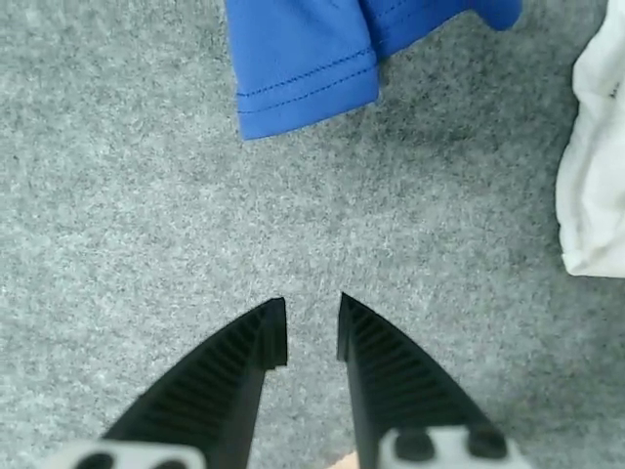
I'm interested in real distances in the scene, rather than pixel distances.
how far between pixel (30, 377) and pixel (605, 56)
A rough figure will do. 30 cm
Work out whether pixel (30, 377) or pixel (124, 141) is the more distant one. pixel (30, 377)
What is the distance between the camera and pixel (420, 207)? A rough figure will do. 20 cm
From where this photo was taken, how far away is pixel (605, 56)? A rough figure will do. 17 cm
What's the distance from my viewpoint to pixel (304, 128)? A rough figure will do. 19 cm
I'd like the distance from the camera to pixel (117, 193). A rough figure will do. 20 cm
Let me know the depth of pixel (448, 308). A rough figure will do. 21 cm
